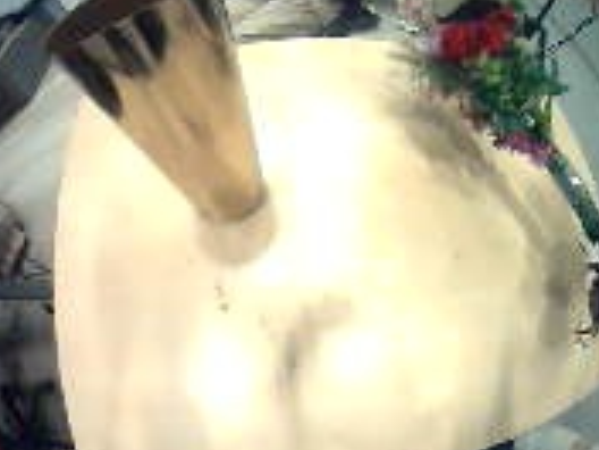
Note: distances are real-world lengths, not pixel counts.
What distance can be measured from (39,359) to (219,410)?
1.489 metres

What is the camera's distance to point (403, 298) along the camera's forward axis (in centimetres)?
32.2

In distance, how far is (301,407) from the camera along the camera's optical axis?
10.46 inches

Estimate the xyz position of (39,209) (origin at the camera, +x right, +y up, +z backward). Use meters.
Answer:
(-1.558, 0.231, -1.104)

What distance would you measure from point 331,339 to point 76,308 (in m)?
0.392

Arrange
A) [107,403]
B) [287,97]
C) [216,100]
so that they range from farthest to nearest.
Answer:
[287,97] > [107,403] > [216,100]

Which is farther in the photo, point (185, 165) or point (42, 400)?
point (42, 400)

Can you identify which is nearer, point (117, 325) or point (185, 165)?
point (185, 165)

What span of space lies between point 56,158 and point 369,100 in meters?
1.847

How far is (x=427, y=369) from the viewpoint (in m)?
0.291

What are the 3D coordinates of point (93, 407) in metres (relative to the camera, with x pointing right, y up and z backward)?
(-0.312, -0.258, -0.235)

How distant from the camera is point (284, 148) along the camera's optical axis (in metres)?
0.386

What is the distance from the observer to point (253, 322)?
0.300 meters

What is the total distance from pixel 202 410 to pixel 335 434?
0.600 feet

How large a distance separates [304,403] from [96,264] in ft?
1.216

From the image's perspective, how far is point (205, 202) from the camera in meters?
0.277

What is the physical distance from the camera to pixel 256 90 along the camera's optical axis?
16.80 inches

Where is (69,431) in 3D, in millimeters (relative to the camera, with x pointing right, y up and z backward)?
(-1200, -996, -673)

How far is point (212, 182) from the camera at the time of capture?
23.8 cm

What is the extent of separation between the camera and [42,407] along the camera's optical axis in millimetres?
693

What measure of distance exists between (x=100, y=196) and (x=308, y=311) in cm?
38.0

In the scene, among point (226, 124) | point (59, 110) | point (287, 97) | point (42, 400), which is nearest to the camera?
point (226, 124)

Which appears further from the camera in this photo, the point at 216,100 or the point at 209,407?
the point at 209,407
